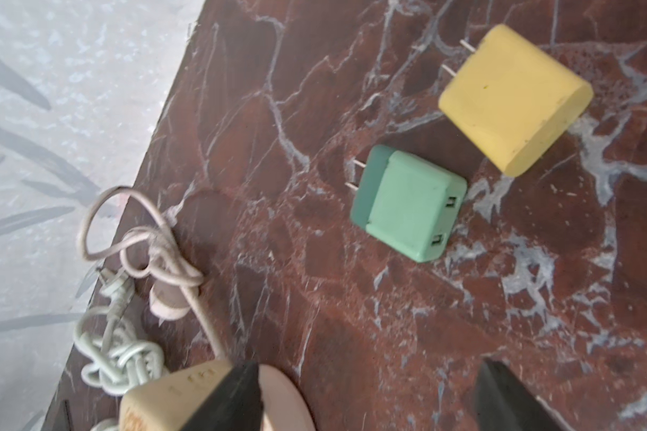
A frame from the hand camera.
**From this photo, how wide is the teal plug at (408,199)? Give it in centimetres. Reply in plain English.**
About 4.9 centimeters, judging by the image.

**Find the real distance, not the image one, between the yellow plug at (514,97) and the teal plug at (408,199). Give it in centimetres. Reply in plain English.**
Approximately 6.0 centimeters.

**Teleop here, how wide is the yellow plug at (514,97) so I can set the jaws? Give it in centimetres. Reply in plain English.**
It's about 4.7 centimeters across.

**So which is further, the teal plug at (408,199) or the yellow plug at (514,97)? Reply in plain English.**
The teal plug, it's more distant.

